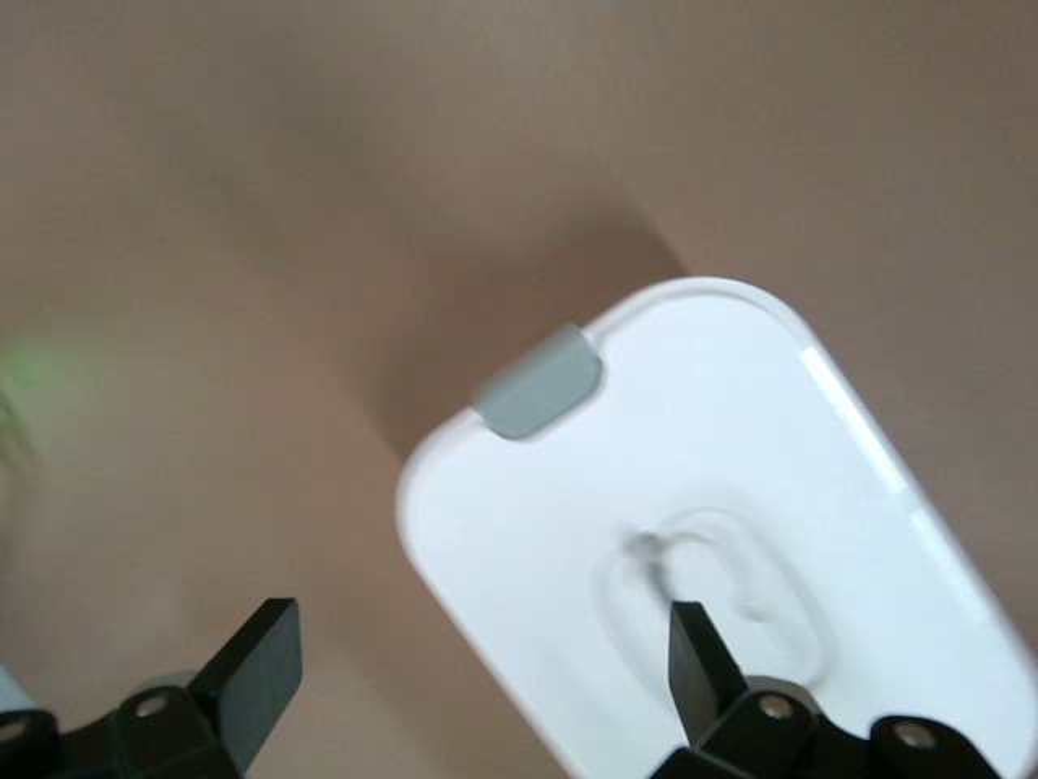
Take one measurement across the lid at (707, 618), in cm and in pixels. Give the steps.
True size ≈ 24.0 cm
Edges: (540, 733), (912, 478)
Size in the image = √((912 - 540)² + (733 - 478)²) = 451 px
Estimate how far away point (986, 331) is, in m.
0.42
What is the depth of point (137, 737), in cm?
9.7
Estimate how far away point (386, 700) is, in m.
0.55
